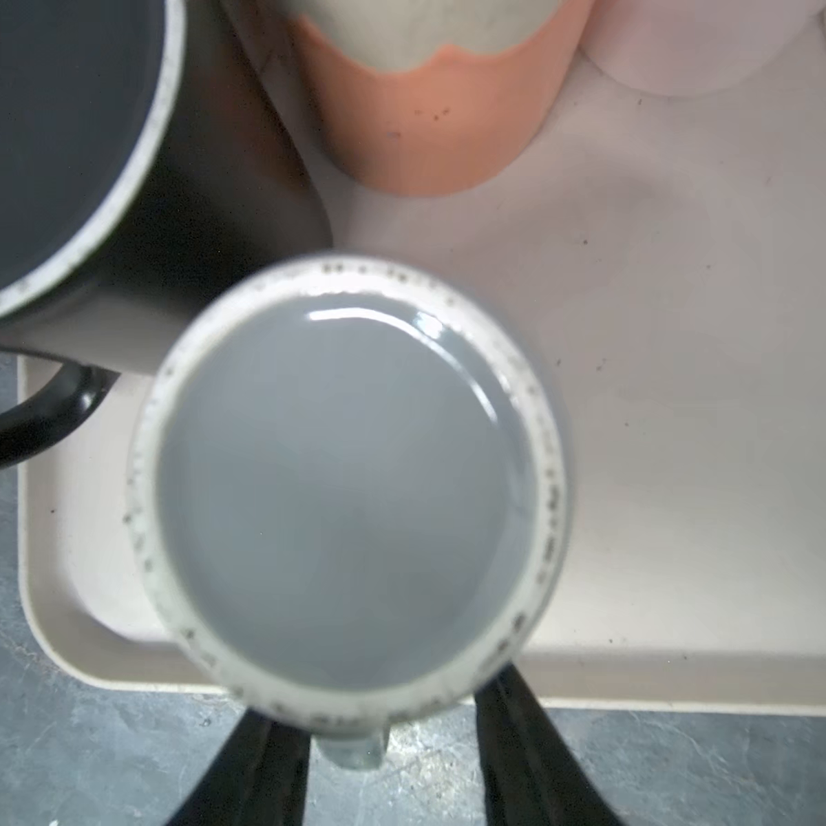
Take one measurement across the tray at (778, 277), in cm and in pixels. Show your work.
Real size: about 17.8 cm
Edge pixels: (667, 100), (667, 707)
Size in pixels = 707 - 100 = 607 px
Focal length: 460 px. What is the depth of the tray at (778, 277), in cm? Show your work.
Distance from the camera = focal length * real size / size in pixels = 460 * 17.8 / 607 = 13.5 cm
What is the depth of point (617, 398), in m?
0.150
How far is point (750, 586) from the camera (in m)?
0.146
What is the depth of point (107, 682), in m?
0.151
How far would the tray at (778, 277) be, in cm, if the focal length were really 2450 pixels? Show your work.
Distance from the camera = focal length * real size / size in pixels = 2450 * 17.8 / 607 = 71.8 cm
